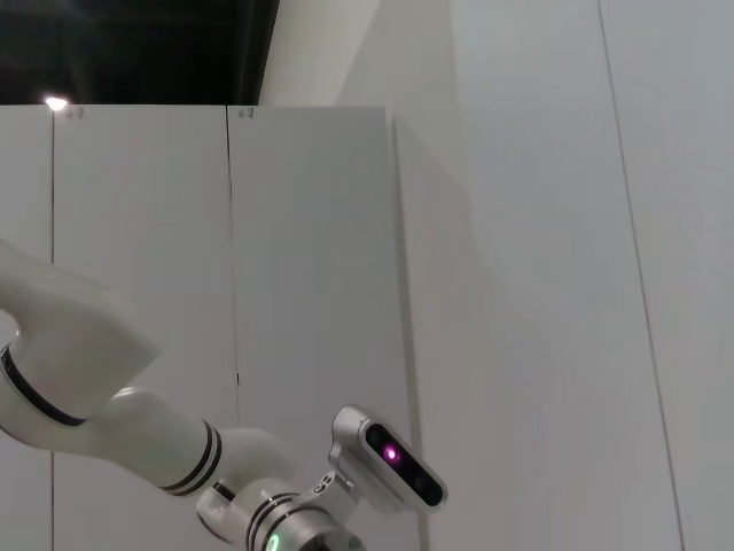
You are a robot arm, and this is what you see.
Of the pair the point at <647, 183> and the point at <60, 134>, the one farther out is the point at <60, 134>.
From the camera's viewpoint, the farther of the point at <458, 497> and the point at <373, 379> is the point at <373, 379>.
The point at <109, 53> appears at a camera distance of four hundred twenty-five centimetres.
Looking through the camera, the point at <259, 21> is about three hundred twenty-six centimetres away.
